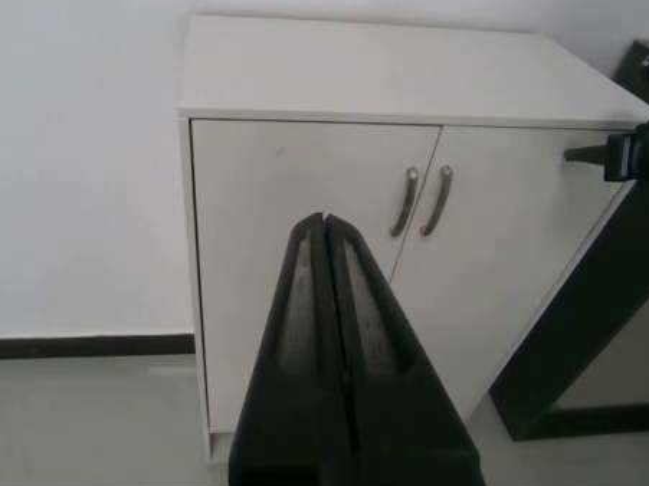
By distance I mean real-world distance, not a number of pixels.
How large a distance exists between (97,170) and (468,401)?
2.423 feet

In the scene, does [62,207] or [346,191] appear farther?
[62,207]

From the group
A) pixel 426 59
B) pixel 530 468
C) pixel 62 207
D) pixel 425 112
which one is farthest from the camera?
pixel 530 468

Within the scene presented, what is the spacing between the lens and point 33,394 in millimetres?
913

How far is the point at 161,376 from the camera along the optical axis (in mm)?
983

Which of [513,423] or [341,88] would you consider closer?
[341,88]

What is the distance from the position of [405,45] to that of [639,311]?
52.6 centimetres

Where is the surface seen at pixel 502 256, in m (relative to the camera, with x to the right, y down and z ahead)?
(0.218, 0.017, 0.603)

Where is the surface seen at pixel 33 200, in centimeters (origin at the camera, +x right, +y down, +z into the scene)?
(-46.9, -6.9, 72.5)

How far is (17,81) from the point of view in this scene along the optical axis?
607mm

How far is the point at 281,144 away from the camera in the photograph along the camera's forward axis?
1.409 feet

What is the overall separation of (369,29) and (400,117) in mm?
241

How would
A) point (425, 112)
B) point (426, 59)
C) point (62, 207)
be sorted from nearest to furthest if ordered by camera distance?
1. point (425, 112)
2. point (426, 59)
3. point (62, 207)

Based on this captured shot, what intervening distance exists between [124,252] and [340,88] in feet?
1.79

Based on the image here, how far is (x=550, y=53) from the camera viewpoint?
0.63m

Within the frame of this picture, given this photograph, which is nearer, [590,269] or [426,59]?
[426,59]

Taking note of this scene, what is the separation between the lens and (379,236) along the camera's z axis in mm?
535

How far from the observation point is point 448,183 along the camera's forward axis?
0.49m

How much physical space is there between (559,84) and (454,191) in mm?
181

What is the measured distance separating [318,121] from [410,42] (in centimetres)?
25.3

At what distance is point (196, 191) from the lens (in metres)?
0.44

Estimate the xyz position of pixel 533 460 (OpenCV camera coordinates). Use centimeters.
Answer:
(43.2, 45.5, 101.0)

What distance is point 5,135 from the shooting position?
650mm
